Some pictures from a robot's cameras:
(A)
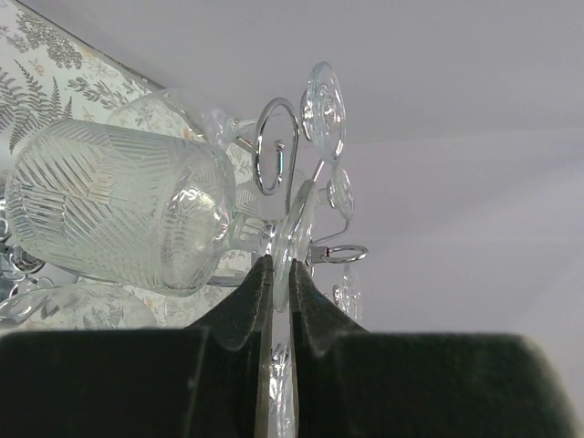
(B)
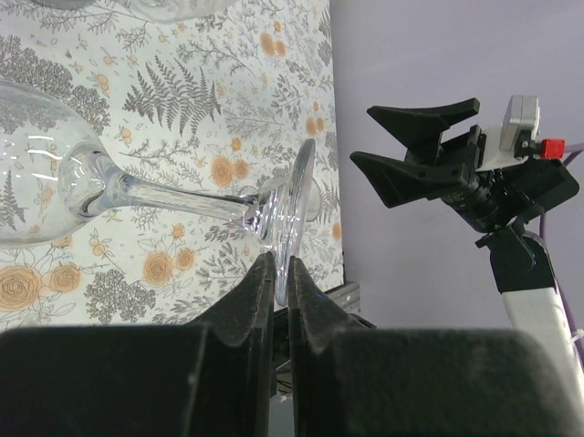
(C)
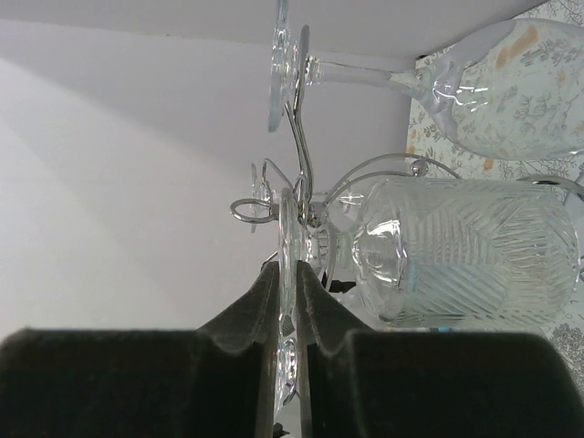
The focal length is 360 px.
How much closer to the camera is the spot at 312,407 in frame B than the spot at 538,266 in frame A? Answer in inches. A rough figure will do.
25 inches.
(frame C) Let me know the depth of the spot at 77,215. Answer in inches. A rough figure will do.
29 inches.
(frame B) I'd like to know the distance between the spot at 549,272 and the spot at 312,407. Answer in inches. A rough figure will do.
17 inches.
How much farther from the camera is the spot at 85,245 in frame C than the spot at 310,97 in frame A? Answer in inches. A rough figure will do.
21 inches.
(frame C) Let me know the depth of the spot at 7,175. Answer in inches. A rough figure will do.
28 inches.
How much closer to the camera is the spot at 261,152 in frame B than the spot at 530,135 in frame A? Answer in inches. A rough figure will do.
7 inches.
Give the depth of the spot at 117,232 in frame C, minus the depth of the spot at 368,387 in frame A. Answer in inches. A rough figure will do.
29 inches.
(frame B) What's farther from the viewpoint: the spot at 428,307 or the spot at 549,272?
The spot at 428,307.
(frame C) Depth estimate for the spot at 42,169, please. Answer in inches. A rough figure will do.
28 inches.
